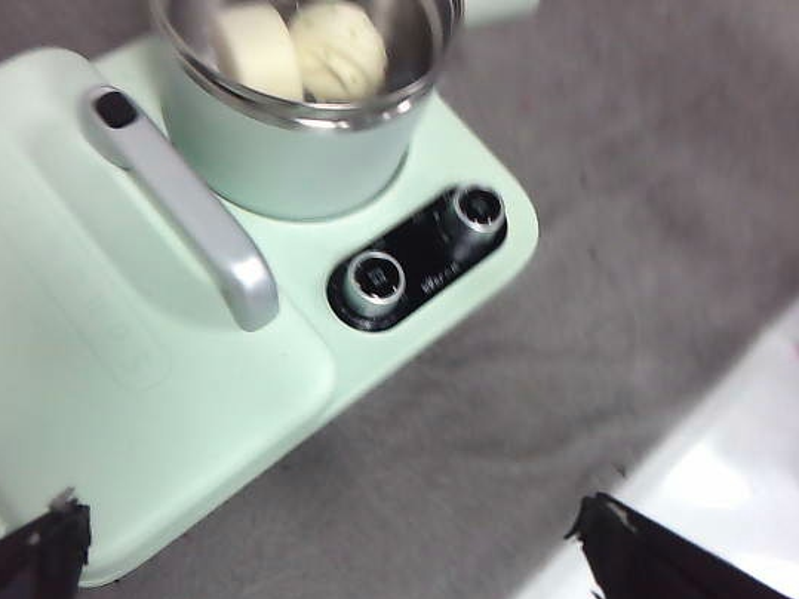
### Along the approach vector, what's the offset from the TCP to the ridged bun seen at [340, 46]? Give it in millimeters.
The ridged bun seen at [340, 46]: 296 mm.

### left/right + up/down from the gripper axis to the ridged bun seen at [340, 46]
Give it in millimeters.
You'd move 1 mm to the right and 100 mm up.

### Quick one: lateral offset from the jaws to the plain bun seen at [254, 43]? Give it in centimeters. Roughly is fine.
About 4 cm to the left, I think.

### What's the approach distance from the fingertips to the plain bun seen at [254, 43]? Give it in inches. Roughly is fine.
Roughly 11 in.

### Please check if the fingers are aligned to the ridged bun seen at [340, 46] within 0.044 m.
no

